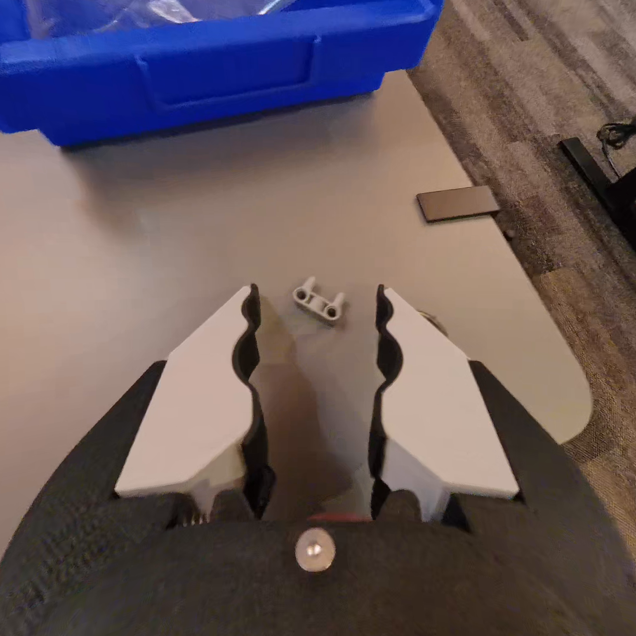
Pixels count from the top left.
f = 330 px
[request] Do you think the spot at pixel (454, 627) or the spot at pixel (161, 179) is closer to the camera?
[reply] spot at pixel (454, 627)
[request] Do you think the spot at pixel (59, 210) or the spot at pixel (555, 232) is closer to the camera?
[reply] spot at pixel (59, 210)
[request] Do you think the spot at pixel (530, 338) or the spot at pixel (507, 51) is closer to the camera?
[reply] spot at pixel (530, 338)
